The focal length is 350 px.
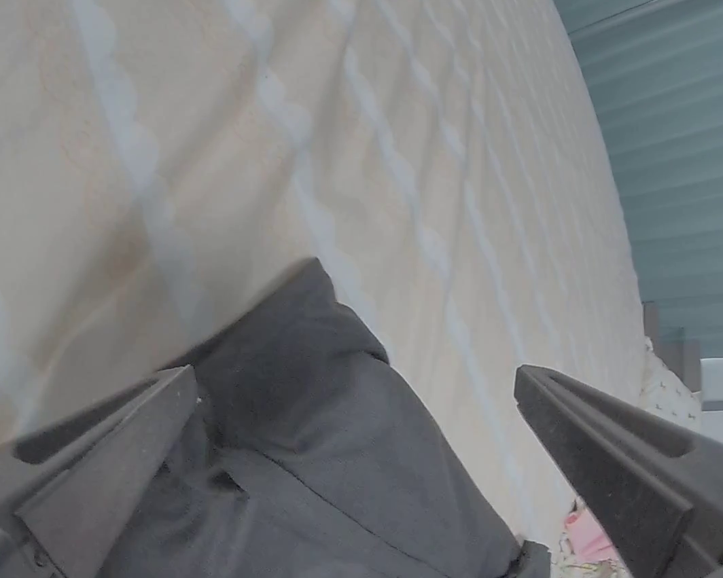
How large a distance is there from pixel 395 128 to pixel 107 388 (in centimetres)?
21.7

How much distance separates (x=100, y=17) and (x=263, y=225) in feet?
0.396

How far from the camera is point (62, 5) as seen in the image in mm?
86

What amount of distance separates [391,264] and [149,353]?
14.2cm

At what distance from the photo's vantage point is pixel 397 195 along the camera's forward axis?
22.2 centimetres

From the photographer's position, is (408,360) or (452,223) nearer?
(408,360)

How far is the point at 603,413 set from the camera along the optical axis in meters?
0.071

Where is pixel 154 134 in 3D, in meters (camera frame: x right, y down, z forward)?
(-0.086, -0.060, 0.122)

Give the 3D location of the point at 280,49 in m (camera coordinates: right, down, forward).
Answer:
(-0.044, -0.125, 0.156)

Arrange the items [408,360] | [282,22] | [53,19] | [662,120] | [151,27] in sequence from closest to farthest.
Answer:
1. [53,19]
2. [151,27]
3. [282,22]
4. [408,360]
5. [662,120]

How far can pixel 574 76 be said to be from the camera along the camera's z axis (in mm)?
734

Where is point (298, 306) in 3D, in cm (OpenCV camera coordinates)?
(-3.0, 0.9, 16.8)

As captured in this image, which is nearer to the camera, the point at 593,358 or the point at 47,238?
the point at 47,238

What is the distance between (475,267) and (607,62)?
1.347m

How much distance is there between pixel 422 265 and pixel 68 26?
0.236 m

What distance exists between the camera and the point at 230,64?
0.140m

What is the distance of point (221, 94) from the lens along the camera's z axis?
139mm

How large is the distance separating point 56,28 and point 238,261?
12.8 cm

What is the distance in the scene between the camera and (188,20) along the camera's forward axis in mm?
125

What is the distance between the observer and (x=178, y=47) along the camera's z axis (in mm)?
123

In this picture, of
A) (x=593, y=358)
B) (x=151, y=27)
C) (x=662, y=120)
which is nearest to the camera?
(x=151, y=27)

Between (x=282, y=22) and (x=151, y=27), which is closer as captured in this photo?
(x=151, y=27)

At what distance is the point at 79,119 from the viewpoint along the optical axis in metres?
0.102
